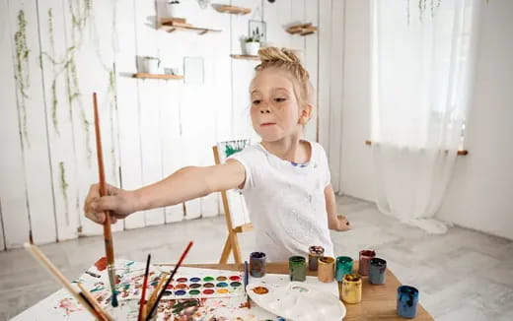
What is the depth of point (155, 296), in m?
0.74
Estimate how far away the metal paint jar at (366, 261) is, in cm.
103.4
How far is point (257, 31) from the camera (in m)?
3.99
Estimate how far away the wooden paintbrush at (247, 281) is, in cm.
98.3
